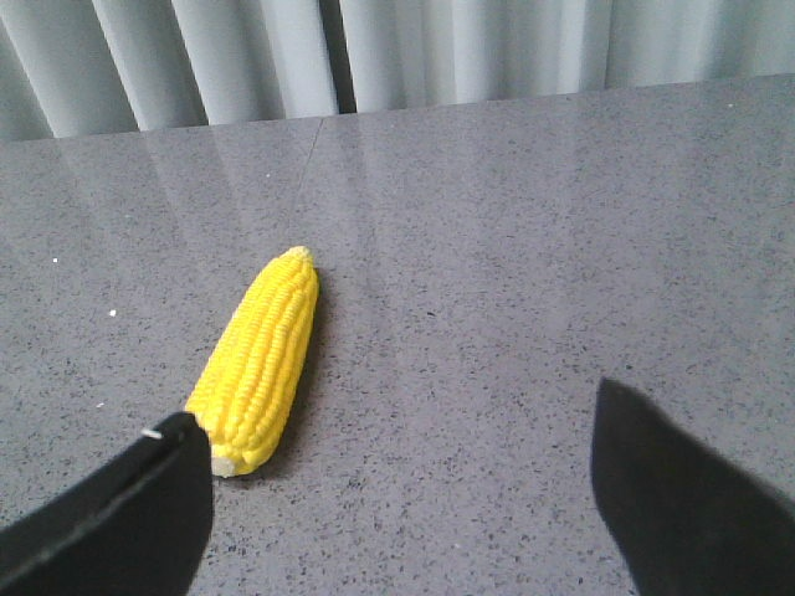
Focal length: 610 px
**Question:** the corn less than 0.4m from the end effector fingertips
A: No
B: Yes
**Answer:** B

